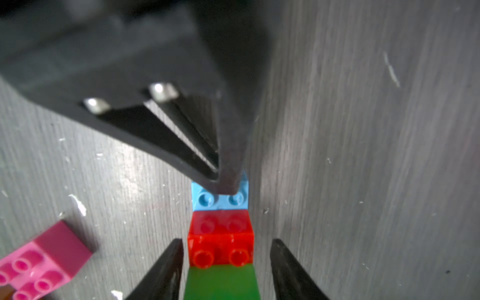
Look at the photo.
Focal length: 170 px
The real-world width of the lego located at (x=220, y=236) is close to 30 mm.
